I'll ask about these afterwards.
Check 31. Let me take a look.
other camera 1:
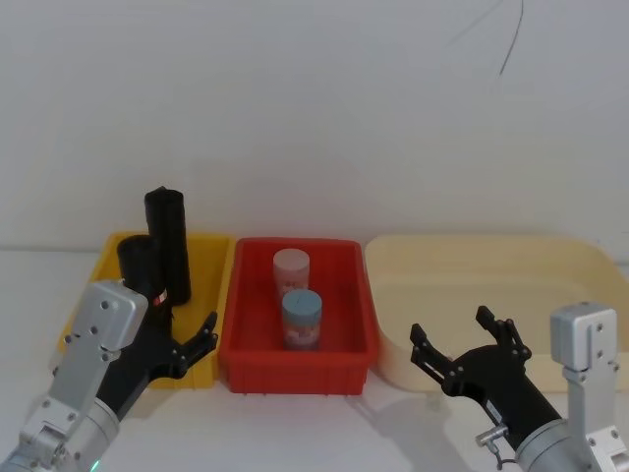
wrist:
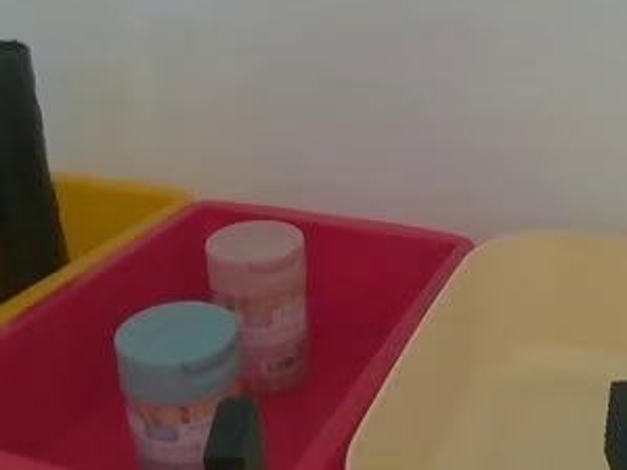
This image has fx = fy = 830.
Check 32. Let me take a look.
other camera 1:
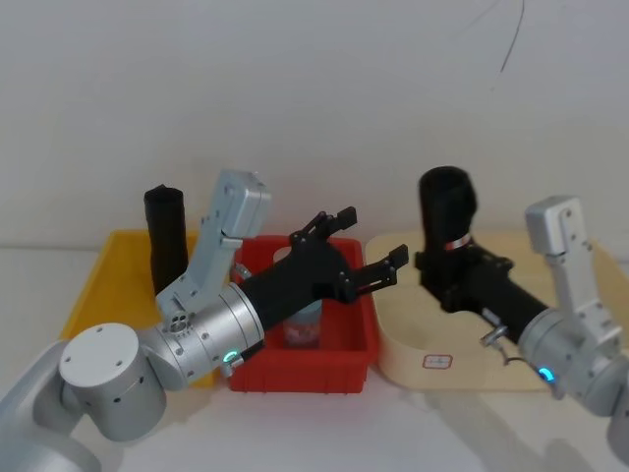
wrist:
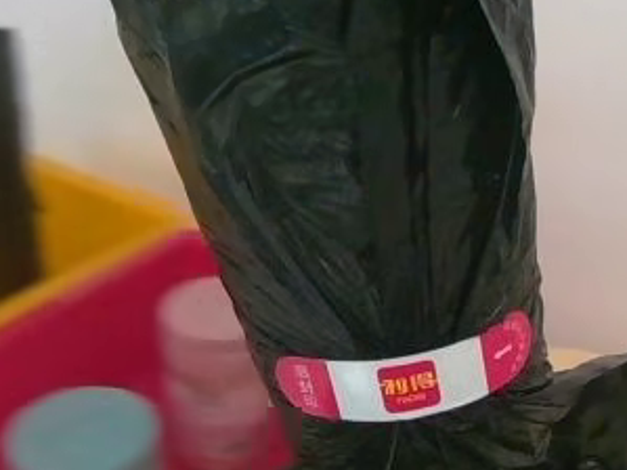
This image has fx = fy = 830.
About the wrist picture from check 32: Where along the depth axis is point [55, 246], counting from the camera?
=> 51.8 cm
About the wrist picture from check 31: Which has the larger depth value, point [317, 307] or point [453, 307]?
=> Point [317, 307]
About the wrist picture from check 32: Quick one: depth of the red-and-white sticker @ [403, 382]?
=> 10.7 cm
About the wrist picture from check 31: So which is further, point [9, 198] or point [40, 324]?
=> Point [9, 198]
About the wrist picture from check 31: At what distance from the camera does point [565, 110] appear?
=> 45.1 cm
